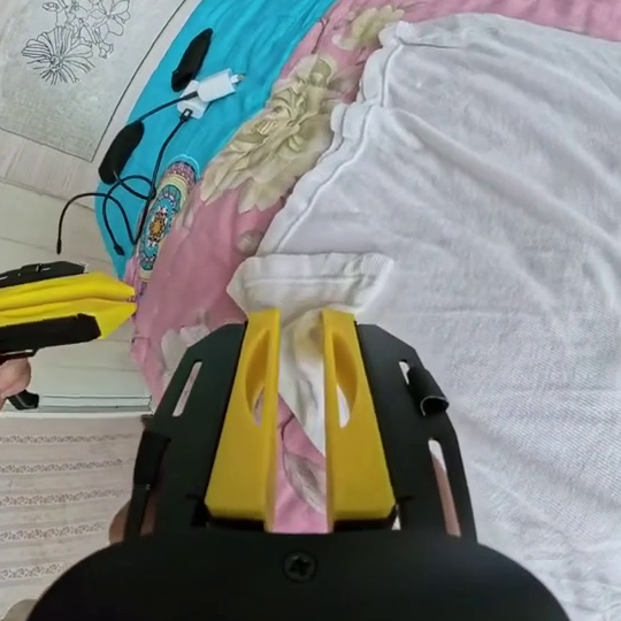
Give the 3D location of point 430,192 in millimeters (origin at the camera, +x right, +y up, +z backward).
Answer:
(72, 71, -178)

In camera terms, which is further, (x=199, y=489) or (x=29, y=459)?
(x=29, y=459)

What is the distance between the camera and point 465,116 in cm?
17.0

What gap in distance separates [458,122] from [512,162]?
47 millimetres

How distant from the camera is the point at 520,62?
0.144 meters

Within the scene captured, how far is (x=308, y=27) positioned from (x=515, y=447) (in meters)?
0.436

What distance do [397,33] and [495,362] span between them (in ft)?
0.836

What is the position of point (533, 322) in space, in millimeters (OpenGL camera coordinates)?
(106, -5, -132)

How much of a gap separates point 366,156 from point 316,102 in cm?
10.0

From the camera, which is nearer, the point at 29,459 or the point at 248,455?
the point at 248,455

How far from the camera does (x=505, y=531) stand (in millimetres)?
116

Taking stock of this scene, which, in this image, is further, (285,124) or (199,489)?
(285,124)

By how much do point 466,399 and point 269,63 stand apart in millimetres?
409

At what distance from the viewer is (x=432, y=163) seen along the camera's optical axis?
0.181 meters

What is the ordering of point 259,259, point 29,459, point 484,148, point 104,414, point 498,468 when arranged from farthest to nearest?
point 104,414 → point 29,459 → point 259,259 → point 484,148 → point 498,468

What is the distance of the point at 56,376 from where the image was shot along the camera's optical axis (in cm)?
105.4

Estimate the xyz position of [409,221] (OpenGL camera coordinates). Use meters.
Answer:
(0.059, 0.053, -0.182)

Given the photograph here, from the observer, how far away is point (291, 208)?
0.227m

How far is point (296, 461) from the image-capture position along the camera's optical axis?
204mm

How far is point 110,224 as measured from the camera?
0.535 metres

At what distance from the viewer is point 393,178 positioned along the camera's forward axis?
196 millimetres

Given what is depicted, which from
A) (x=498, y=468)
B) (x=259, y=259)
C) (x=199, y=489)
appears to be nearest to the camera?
(x=199, y=489)

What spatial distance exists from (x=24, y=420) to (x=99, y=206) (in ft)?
3.601
